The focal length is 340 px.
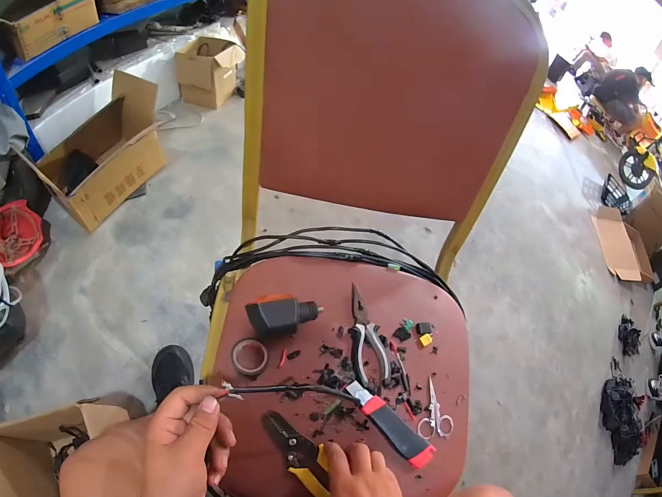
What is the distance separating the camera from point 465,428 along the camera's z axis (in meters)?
0.43

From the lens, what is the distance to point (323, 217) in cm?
111.4

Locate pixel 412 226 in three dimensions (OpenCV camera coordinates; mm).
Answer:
(297, -83, 1216)

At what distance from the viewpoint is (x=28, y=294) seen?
0.78m

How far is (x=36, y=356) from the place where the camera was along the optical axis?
705mm

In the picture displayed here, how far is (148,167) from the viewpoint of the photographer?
41.22 inches

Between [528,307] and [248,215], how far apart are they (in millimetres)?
1114

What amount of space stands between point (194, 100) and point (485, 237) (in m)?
1.33

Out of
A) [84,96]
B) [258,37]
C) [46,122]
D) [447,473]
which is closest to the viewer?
[258,37]

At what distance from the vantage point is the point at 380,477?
0.32m

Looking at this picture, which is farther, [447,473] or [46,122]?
[46,122]

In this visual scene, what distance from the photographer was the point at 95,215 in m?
0.92

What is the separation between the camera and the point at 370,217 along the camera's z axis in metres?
1.20

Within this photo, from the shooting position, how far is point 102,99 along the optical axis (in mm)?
988

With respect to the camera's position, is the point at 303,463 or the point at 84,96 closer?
the point at 303,463

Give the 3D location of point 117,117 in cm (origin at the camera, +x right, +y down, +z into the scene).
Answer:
(-76.9, -51.3, 100.9)

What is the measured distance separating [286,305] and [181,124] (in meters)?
1.12

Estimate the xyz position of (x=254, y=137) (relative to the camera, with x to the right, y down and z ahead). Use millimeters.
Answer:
(-102, -155, 443)

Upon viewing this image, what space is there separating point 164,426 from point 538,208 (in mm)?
1665

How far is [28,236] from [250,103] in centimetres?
107.1

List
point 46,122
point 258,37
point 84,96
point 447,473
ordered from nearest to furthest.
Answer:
point 258,37 < point 447,473 < point 46,122 < point 84,96

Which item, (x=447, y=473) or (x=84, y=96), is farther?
(x=84, y=96)

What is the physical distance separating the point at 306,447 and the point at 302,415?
44 mm
